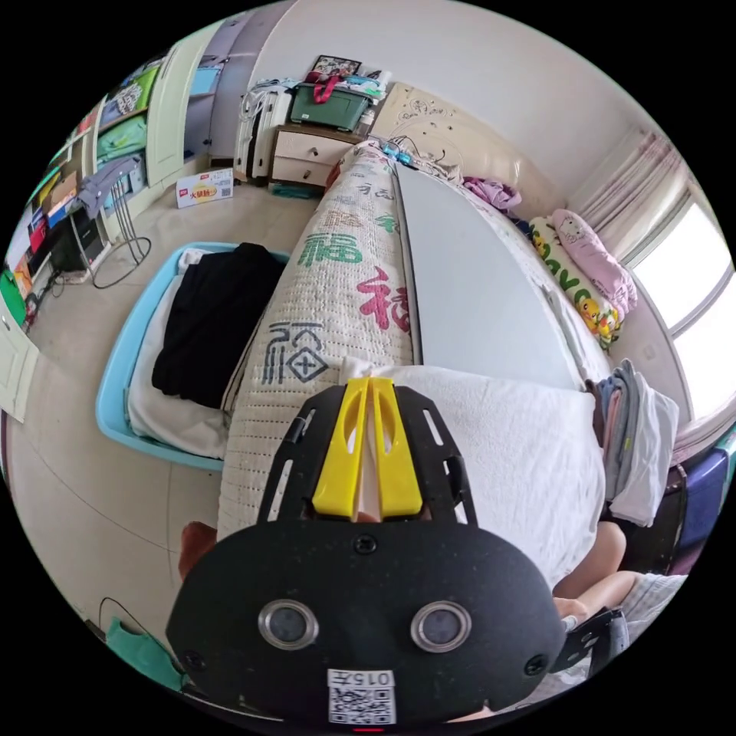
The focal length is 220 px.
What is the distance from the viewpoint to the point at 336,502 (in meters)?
0.062

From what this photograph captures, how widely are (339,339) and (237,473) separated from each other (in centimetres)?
16.6

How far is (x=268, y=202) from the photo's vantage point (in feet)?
3.733

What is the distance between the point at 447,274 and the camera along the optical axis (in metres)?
0.354

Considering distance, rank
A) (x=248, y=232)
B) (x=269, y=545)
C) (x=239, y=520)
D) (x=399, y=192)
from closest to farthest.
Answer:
(x=269, y=545) < (x=239, y=520) < (x=399, y=192) < (x=248, y=232)

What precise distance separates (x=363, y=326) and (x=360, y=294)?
0.052 metres

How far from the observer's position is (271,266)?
0.491 m

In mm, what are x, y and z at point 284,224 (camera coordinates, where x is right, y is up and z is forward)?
(-550, 957, 1102)

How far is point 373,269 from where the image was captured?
0.306m

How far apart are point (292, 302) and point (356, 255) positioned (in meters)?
0.140

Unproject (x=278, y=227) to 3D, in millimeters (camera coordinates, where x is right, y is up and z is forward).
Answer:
(-576, 918, 1077)

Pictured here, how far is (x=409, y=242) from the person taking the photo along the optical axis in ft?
1.190

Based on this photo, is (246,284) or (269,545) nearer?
(269,545)

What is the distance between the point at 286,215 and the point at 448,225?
1.193 metres

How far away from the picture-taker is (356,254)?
0.310m

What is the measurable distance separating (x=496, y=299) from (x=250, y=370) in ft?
1.524

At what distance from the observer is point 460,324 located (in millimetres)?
299

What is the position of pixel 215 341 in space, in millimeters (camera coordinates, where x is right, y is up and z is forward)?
(-323, 70, 375)

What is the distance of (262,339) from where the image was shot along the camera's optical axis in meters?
0.224

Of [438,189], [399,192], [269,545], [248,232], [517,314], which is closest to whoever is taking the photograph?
[269,545]

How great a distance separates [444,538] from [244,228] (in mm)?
1540

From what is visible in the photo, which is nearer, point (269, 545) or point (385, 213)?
point (269, 545)
